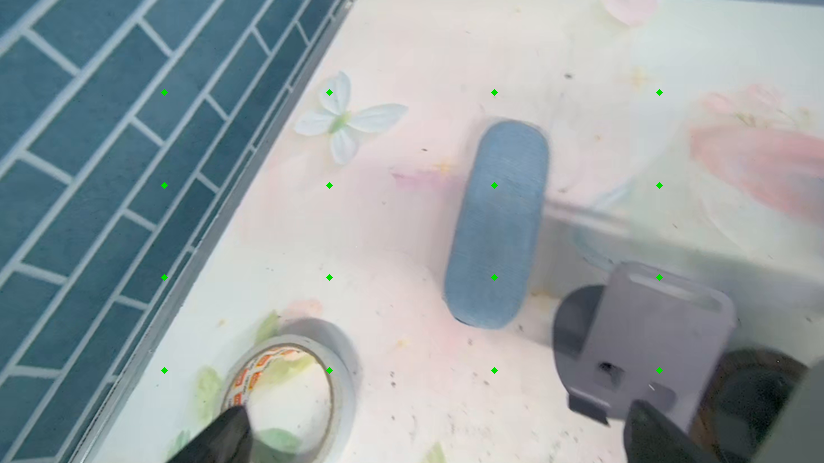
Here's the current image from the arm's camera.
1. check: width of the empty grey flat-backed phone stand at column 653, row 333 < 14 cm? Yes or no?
yes
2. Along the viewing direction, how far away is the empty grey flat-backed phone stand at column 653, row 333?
19.1 cm
